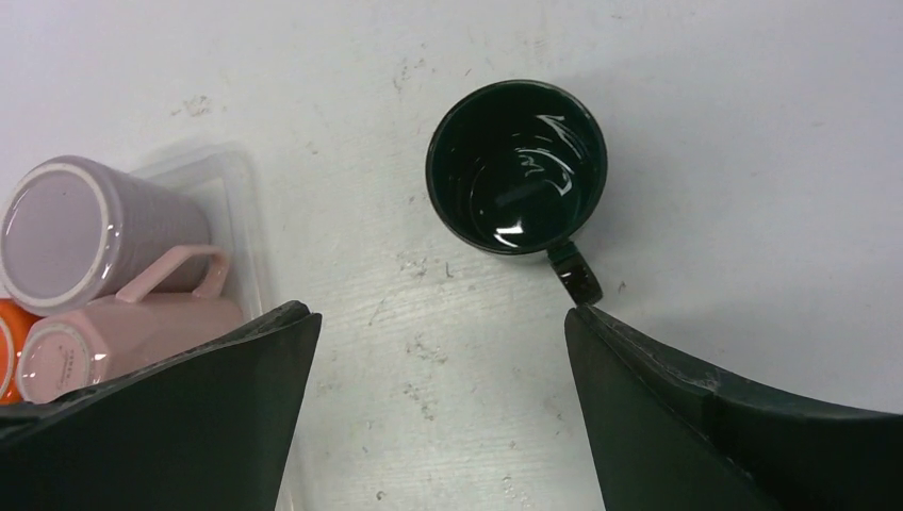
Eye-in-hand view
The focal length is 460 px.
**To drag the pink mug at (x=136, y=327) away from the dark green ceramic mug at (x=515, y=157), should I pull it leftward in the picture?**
yes

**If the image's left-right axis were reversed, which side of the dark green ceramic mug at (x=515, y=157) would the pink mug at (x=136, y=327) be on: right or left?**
right

